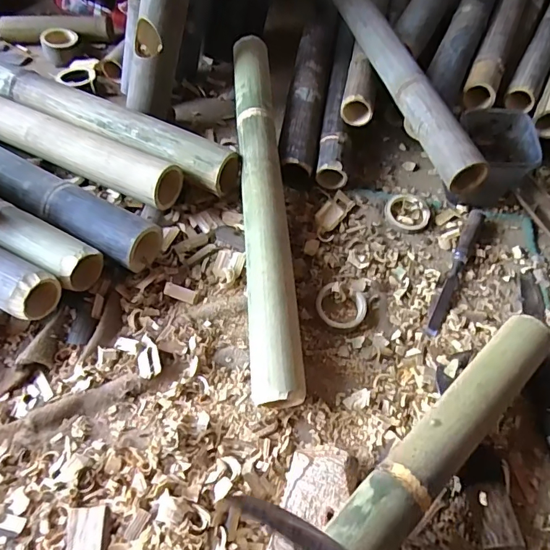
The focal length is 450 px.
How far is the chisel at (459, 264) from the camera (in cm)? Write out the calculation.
Endpoints: (480, 209), (429, 335)
Actual span ≈ 20.6 cm
Span in pixels = √((480 - 429)² + (335 - 209)²) = 136 px
Distance from the camera = focal length × actual span / span in pixels = 450 × 20.6 / 136 = 68.2 cm
